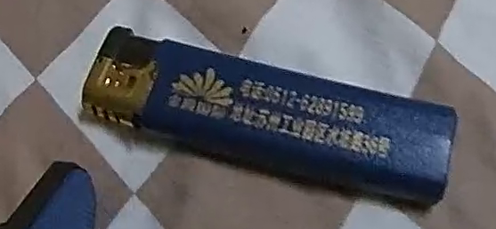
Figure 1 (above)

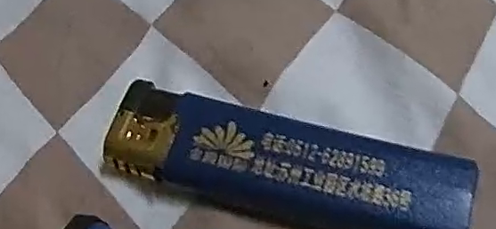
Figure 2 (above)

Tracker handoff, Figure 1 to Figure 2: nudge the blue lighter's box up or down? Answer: down
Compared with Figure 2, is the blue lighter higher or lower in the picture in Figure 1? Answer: higher
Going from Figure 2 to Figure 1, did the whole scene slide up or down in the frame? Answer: up
